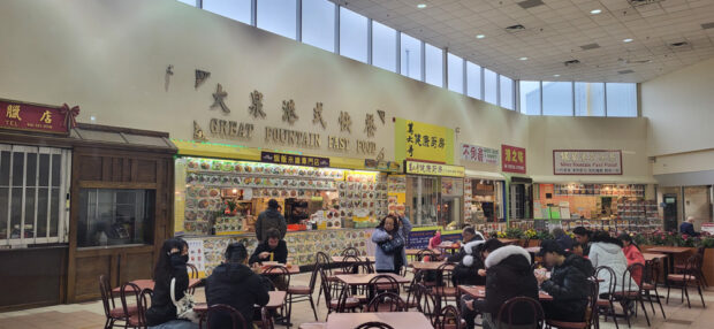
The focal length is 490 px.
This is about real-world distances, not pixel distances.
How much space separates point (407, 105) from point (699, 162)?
36.6 ft

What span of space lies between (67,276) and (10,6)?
3989 mm

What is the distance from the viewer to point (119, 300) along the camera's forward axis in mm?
7777

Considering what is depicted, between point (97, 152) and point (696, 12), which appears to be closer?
point (97, 152)

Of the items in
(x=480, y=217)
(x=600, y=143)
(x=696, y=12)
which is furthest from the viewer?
(x=600, y=143)

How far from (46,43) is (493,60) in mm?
13059

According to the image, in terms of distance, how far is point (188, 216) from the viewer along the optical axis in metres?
9.01

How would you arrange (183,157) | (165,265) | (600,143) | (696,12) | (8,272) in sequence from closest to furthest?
(165,265) → (8,272) → (183,157) → (696,12) → (600,143)

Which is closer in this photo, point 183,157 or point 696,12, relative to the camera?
point 183,157

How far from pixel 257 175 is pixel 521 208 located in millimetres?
12077

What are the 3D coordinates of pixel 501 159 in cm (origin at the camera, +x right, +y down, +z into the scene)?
(520, -19, 1769)

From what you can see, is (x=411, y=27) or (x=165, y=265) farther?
(x=411, y=27)

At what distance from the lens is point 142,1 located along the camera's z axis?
27.5 feet

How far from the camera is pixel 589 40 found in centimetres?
1443

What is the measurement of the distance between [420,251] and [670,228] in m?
14.4

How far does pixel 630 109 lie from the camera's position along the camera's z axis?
19734 mm

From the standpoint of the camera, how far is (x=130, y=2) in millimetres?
8250

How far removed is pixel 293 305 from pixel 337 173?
4.71m

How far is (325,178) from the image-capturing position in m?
11.5

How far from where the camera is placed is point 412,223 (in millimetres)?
13656

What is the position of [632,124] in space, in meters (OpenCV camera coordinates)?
(10.85, -1.56, 19.34)

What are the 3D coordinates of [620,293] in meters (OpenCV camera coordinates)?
(3.50, 1.72, 6.54)

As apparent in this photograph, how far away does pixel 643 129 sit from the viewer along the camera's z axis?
1939 cm
